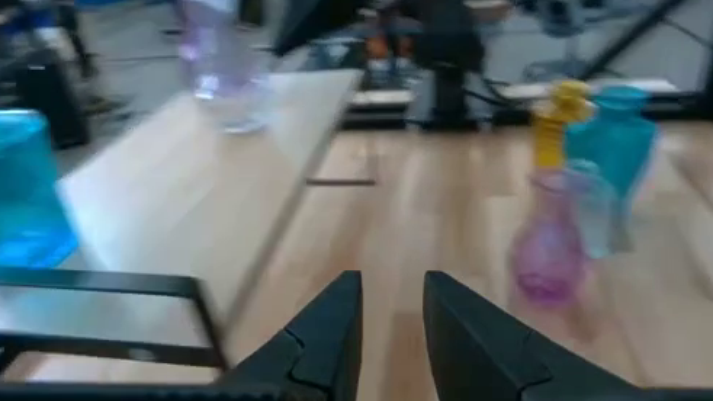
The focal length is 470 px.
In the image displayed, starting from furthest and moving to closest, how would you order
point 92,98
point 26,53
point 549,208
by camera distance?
1. point 92,98
2. point 26,53
3. point 549,208

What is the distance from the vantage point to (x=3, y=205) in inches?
9.38

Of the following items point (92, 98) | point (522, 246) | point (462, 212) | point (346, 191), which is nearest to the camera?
point (522, 246)

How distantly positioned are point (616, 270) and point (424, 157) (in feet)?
0.994

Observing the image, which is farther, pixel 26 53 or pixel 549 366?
pixel 26 53

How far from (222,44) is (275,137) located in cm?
8.3

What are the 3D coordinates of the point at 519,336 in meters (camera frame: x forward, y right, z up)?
(0.072, 0.025, -0.021)

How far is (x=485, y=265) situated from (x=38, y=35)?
4.419m

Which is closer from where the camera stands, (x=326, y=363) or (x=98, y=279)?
(x=326, y=363)

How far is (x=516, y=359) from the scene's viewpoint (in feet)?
0.213

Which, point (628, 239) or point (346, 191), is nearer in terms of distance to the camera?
point (628, 239)

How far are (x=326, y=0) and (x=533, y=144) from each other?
0.396 m

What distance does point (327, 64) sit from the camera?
1905mm

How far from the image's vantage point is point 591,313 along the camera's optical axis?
0.381m

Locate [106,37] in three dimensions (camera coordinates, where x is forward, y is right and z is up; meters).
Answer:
(5.098, -2.711, 1.772)

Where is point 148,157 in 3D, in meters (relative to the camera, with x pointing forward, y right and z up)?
(0.385, -0.170, 0.035)

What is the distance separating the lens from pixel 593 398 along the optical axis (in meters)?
0.046

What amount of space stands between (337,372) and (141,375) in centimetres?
37.6

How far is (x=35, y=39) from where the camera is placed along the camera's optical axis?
3.672m

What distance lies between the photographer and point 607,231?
0.434 metres

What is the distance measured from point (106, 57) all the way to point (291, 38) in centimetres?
533.4

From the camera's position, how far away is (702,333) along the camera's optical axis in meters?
0.352

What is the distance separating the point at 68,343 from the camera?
0.697 feet
